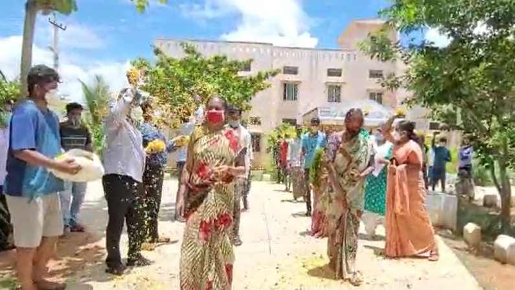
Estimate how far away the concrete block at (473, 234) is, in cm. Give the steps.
Opposite edges: (472, 222), (472, 246)
Actual size ≈ 34.1 cm
Size in the image = 246 − 222 = 24 px
Focal length ≈ 530 px
Depth = focal length × actual size / size in the image = 530 × 34.1 / 24 = 753.0 cm
